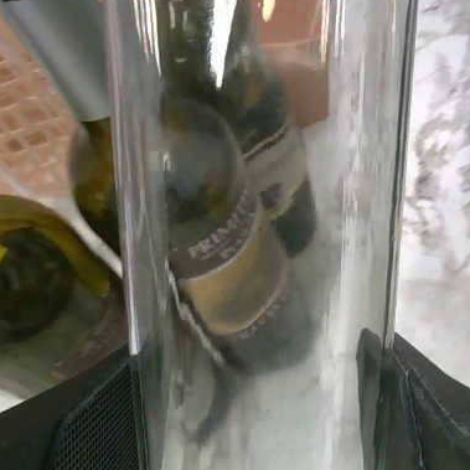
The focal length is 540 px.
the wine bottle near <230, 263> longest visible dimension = 5.3 cm.
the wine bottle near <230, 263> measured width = 2.0 cm.
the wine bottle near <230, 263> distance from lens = 10.0 cm.
